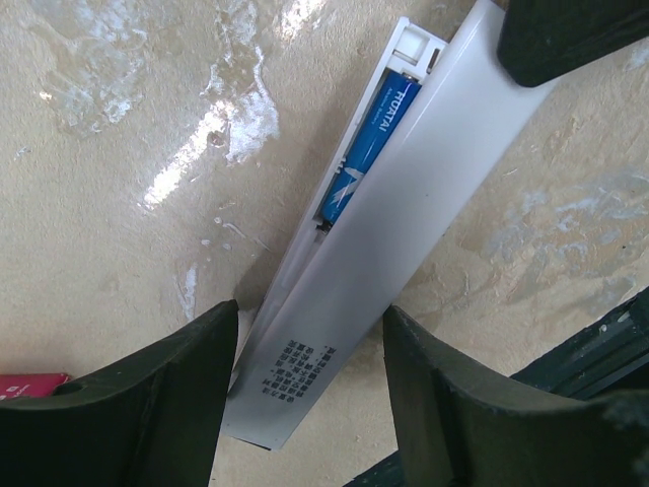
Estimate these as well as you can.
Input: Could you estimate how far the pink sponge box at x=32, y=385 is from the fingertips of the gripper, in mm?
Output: 121 mm
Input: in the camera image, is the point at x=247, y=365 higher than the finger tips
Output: no
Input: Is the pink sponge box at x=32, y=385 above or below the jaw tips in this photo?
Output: below
